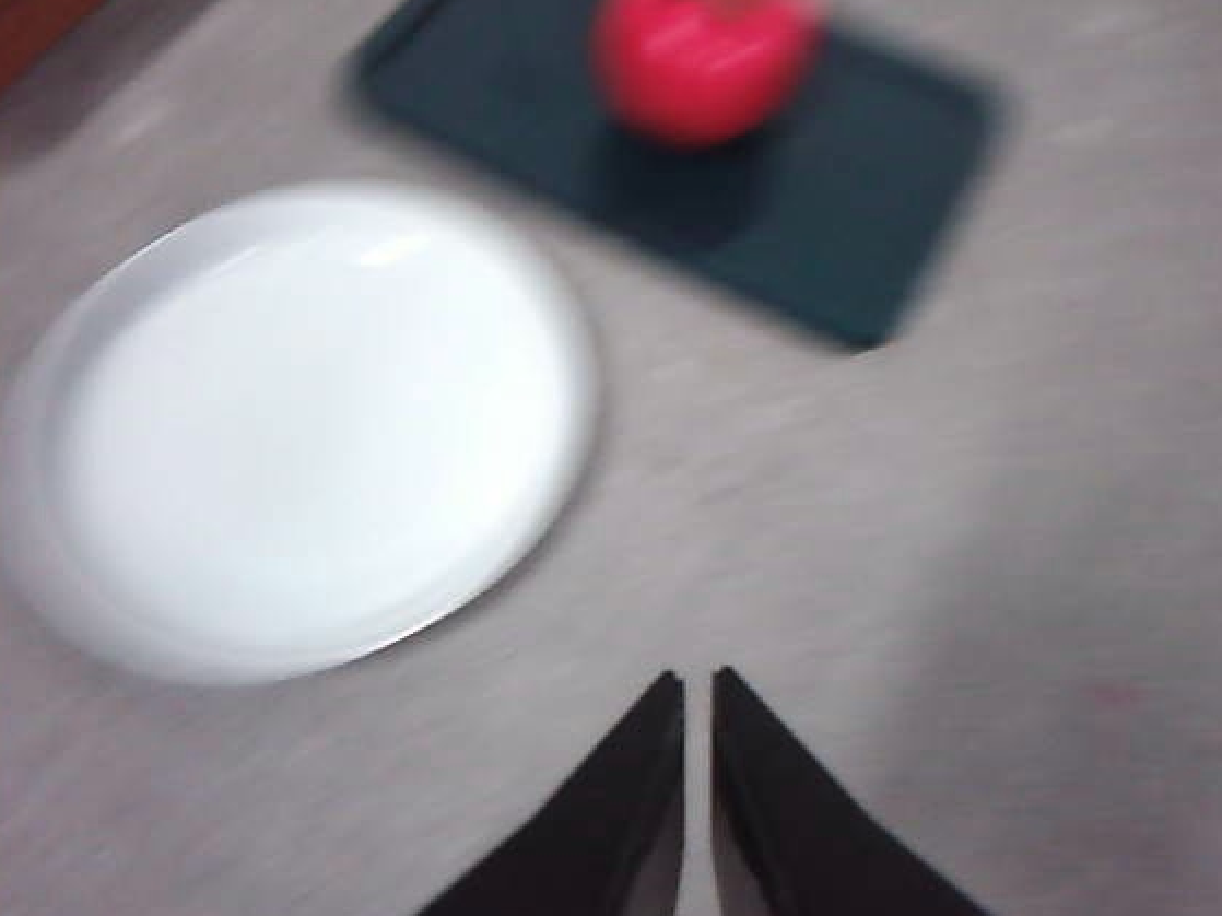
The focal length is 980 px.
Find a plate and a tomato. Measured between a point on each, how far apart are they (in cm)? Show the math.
Plate: at (304, 425), depth ≈ 35.8 cm
Tomato: at (707, 36), depth ≈ 38.2 cm
Difference across the image ≈ 21.0 cm
Depth difference = 38.2 - 35.8 = 2.4 cm
Total distance = √(difference across the image² + depth difference²) = √(21.0² + 2.4²) = 21.1 cm
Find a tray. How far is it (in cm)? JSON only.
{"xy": [849, 206], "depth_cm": 43.2}
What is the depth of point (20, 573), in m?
0.326
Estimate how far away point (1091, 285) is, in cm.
43.4
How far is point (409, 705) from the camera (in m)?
0.322
